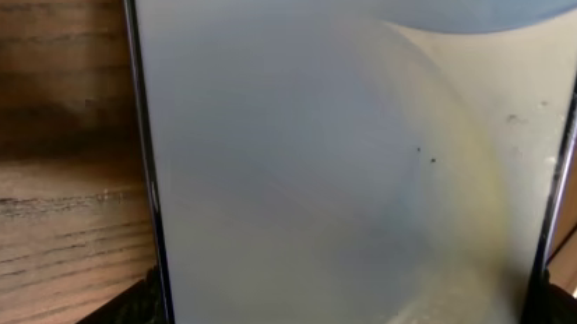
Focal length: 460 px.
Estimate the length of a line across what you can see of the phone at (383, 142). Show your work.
Actual span ≈ 7.1 cm
Opposite edges: (143, 142), (572, 142)
Span in pixels = 572 - 143 = 429 px
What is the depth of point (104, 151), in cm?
9.8
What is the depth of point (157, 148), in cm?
7.3
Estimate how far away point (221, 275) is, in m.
0.08
